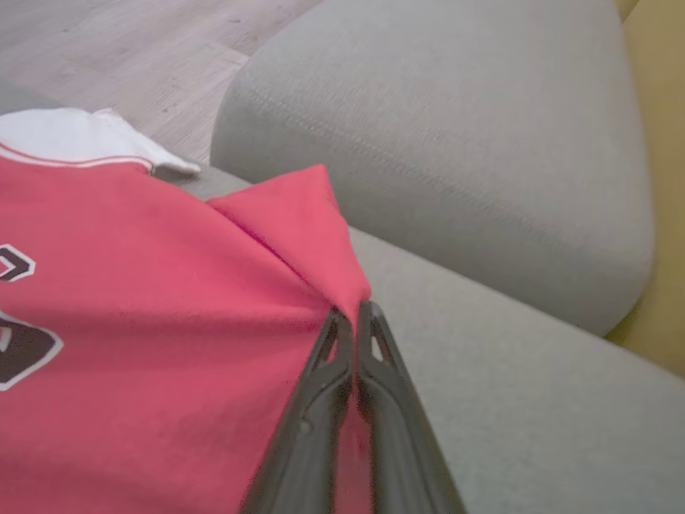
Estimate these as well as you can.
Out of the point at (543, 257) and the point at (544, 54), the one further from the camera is the point at (544, 54).
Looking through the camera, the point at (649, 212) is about twenty inches away.
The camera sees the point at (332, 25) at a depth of twenty-four inches.
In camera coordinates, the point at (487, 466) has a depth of eight inches.
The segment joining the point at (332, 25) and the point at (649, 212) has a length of twenty-one inches.
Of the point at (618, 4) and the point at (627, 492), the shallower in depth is the point at (627, 492).
